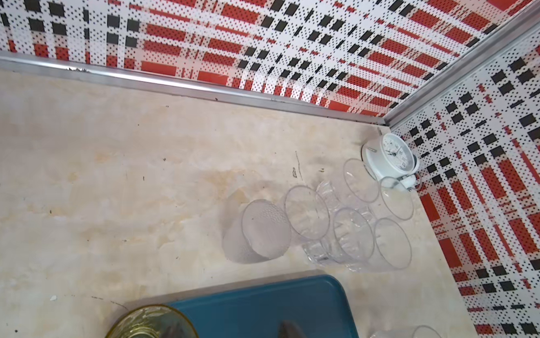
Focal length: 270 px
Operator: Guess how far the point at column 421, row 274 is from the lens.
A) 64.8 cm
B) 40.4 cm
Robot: A) 64.8 cm
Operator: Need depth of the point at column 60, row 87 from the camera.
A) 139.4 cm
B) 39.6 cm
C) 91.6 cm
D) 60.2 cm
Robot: B) 39.6 cm
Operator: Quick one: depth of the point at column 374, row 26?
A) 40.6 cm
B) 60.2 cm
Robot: B) 60.2 cm
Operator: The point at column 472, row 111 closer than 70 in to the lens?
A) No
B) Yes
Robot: B) Yes
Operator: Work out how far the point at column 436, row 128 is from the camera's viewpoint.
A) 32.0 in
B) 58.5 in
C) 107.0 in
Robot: A) 32.0 in
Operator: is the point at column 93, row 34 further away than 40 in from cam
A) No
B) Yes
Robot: A) No
